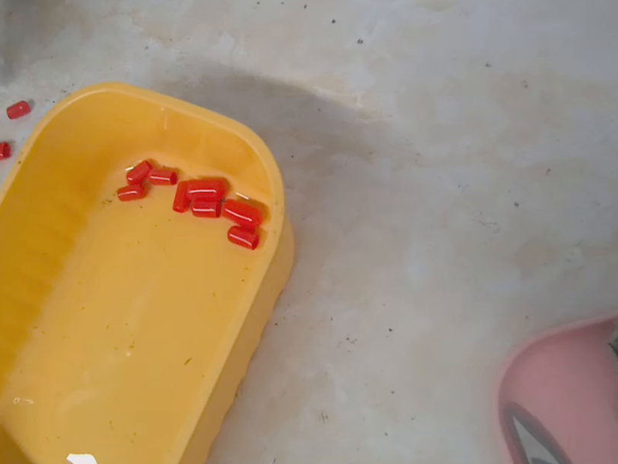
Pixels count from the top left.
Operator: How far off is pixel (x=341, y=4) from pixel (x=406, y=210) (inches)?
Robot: 5.3 inches
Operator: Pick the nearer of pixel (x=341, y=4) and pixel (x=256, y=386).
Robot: Pixel (x=256, y=386)
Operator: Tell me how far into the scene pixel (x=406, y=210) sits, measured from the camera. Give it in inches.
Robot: 11.0 inches
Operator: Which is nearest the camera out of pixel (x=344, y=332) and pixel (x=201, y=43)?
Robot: Pixel (x=344, y=332)
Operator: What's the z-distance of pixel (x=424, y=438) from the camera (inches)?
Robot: 9.7 inches
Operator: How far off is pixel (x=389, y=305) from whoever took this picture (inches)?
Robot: 10.5 inches
